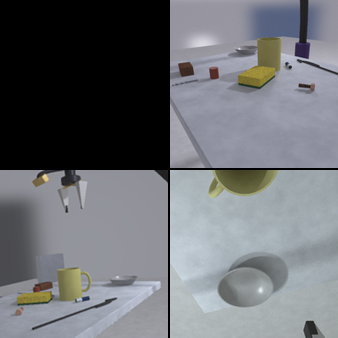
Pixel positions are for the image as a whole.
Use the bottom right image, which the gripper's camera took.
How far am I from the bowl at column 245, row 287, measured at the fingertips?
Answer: 17.0in
